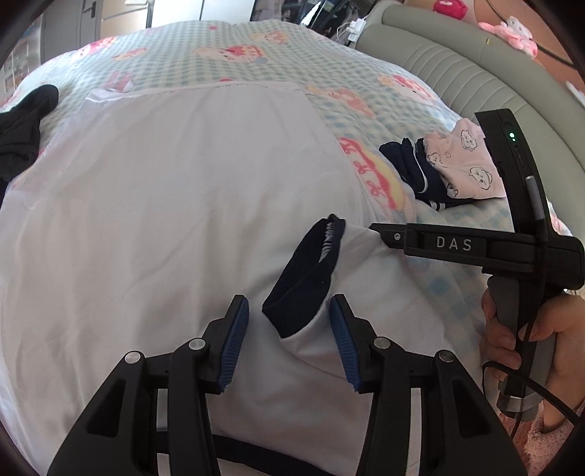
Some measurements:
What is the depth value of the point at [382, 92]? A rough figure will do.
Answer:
435 millimetres
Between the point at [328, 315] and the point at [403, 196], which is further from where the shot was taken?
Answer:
the point at [403, 196]
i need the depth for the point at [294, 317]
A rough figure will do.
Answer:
100 millimetres
